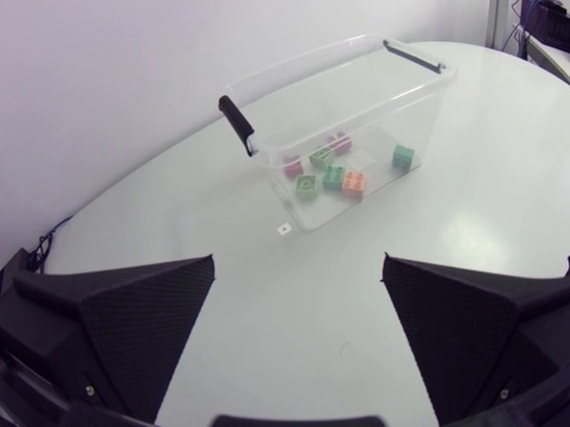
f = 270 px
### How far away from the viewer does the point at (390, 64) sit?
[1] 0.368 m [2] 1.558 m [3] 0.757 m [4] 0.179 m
[1] 0.368 m

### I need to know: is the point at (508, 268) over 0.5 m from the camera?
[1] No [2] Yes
[1] No

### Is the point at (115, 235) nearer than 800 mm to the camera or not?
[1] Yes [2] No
[1] Yes

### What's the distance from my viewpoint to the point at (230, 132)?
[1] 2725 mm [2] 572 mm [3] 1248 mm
[2] 572 mm

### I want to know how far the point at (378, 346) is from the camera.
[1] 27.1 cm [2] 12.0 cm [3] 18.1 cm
[1] 27.1 cm

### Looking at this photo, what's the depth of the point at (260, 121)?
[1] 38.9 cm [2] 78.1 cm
[1] 38.9 cm

